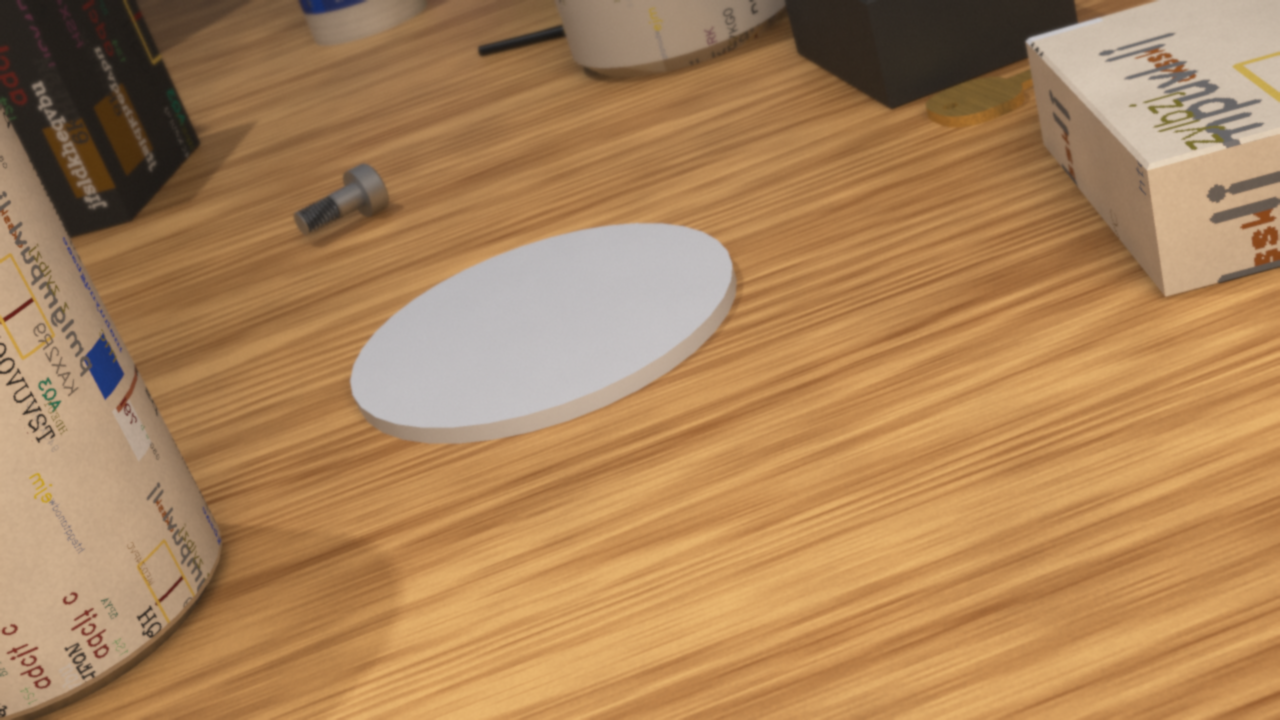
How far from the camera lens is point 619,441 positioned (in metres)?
0.287

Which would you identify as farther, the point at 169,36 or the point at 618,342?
the point at 169,36

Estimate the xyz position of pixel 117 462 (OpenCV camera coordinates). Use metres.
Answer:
(-0.091, 0.018, 0.258)

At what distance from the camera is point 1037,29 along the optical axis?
400 millimetres

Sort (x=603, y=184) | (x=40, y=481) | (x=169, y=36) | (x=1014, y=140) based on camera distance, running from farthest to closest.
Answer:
(x=169, y=36)
(x=603, y=184)
(x=1014, y=140)
(x=40, y=481)

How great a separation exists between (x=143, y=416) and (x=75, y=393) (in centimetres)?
1.9

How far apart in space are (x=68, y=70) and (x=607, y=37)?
183mm

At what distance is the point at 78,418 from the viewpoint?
251 millimetres

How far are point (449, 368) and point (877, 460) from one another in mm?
112

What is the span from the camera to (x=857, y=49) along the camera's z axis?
40.6 centimetres

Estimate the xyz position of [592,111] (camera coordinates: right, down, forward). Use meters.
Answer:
(-0.015, -0.080, 0.476)

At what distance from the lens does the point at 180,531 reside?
27.2cm

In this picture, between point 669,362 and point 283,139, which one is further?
point 283,139

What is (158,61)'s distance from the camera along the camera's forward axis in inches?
22.29

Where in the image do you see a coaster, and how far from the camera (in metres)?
(544,333), 0.330 metres

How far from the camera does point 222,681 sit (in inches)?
10.04

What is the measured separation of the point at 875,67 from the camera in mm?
397

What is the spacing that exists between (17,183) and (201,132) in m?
0.372

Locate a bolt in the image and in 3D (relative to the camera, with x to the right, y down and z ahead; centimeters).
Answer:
(346, 200), at (-8.7, -4.7, 44.0)
